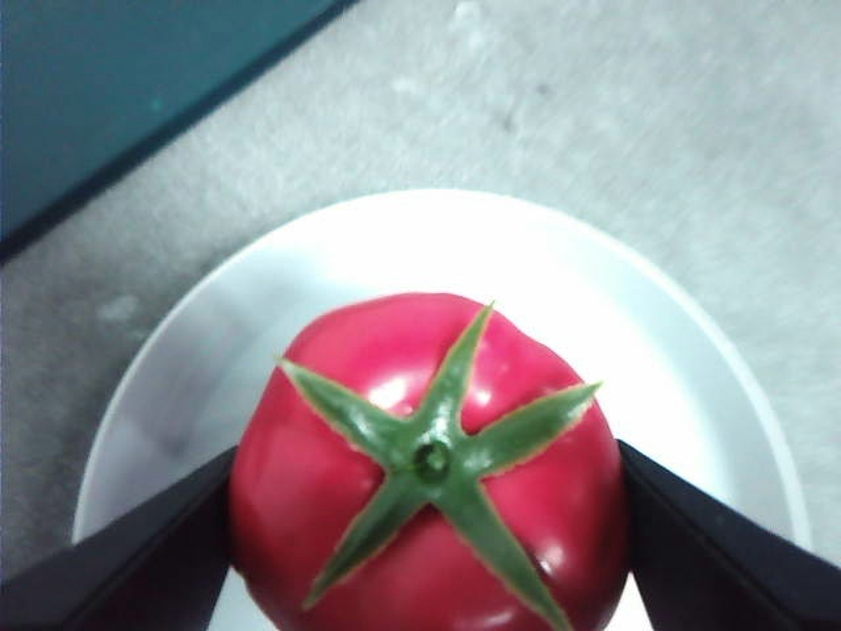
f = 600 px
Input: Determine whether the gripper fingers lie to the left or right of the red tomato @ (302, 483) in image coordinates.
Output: right
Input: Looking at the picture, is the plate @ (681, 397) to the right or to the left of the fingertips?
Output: right
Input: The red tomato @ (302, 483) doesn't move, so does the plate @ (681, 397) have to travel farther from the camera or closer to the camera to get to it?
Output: closer
